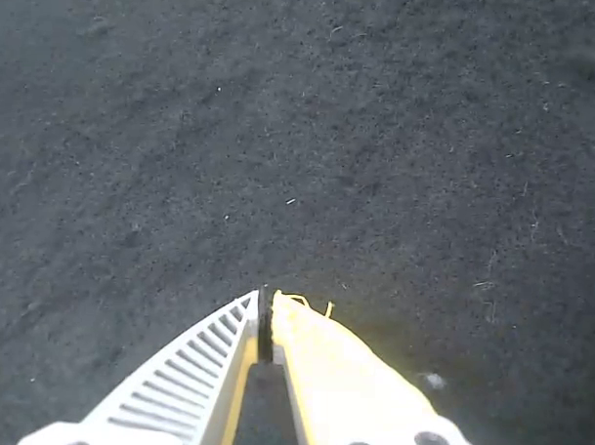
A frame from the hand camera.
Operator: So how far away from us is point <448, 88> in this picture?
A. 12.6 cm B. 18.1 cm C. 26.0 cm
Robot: B
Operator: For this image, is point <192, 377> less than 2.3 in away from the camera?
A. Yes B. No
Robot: B
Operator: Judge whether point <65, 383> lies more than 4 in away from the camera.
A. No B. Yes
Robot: B
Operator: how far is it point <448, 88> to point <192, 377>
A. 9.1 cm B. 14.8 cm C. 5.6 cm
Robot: B
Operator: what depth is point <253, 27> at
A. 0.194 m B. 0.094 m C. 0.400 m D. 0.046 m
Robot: A
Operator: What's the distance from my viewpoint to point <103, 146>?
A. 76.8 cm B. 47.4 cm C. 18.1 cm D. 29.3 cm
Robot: C
